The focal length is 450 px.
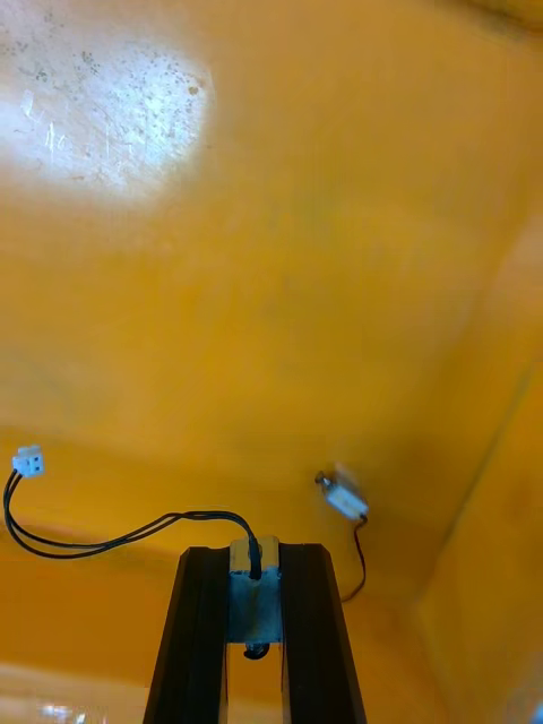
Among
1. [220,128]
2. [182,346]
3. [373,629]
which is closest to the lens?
[220,128]

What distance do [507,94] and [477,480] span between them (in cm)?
17.5

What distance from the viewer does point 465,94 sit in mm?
172

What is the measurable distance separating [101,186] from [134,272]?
0.118 ft

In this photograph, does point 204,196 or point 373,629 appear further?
point 373,629

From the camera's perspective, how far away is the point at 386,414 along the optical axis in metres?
0.211

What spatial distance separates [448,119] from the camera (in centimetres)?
17.5

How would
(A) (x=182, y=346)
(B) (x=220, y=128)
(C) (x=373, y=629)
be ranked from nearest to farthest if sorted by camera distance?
(B) (x=220, y=128), (A) (x=182, y=346), (C) (x=373, y=629)

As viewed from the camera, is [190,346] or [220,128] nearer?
[220,128]

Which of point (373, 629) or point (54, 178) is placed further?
point (373, 629)

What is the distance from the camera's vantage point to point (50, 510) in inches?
8.66

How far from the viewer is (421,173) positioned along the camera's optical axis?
0.591ft

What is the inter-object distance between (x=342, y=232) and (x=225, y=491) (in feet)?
0.442

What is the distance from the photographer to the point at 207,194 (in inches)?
7.06

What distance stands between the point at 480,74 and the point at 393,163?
0.046 meters

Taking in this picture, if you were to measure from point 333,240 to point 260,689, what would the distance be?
0.621ft

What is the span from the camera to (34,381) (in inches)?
7.87

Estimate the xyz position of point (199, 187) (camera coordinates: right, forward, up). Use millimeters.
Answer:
(-25, 179, 66)

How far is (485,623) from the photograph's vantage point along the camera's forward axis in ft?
0.646

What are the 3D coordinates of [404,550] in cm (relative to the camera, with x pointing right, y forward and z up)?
(7.7, 23.5, -10.6)

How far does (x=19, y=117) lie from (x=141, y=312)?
87mm

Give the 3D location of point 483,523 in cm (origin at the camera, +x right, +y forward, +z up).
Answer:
(10.8, 21.4, -8.4)

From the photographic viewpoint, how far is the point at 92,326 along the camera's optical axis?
0.635ft
